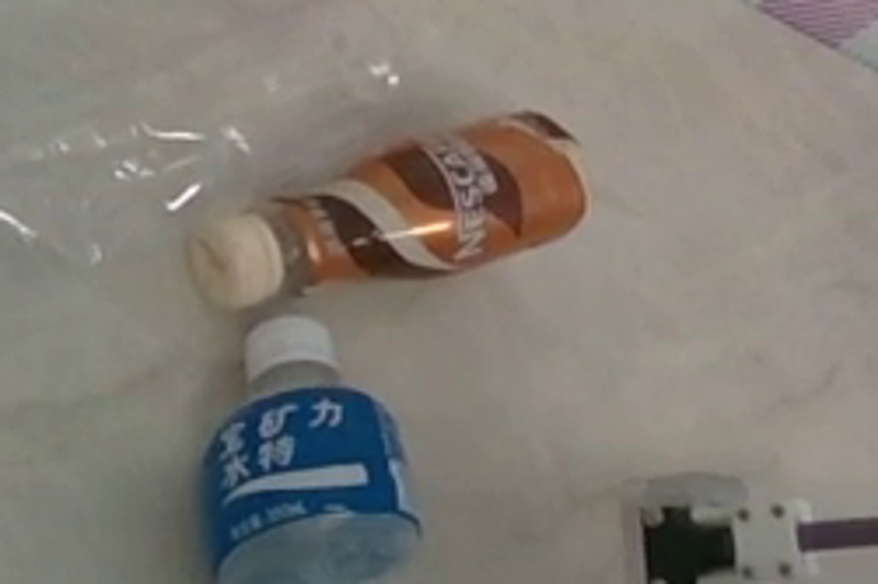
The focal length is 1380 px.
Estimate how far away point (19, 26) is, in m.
0.48
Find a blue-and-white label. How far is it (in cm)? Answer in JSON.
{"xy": [295, 456], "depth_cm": 42.9}
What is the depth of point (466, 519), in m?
0.54
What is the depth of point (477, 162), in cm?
53.4
